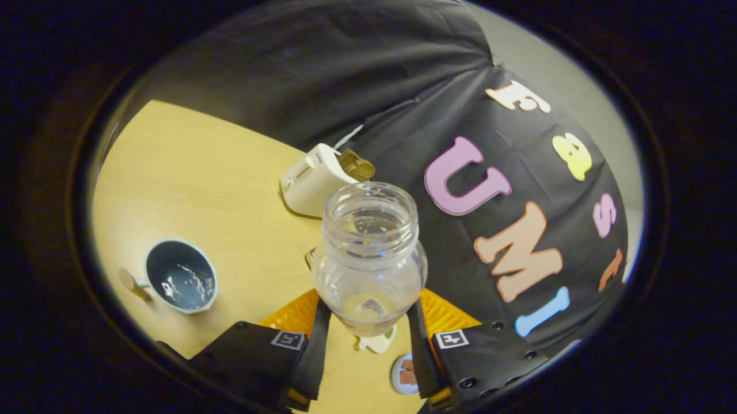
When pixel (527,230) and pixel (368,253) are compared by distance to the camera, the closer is pixel (368,253).
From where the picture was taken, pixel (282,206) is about 16.4 inches away.
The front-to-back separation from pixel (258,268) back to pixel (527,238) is 10.2 inches.
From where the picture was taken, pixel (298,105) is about 26.4 inches away.
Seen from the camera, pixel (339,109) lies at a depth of 31.1 inches.
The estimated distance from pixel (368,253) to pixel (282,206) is 15.9 inches.
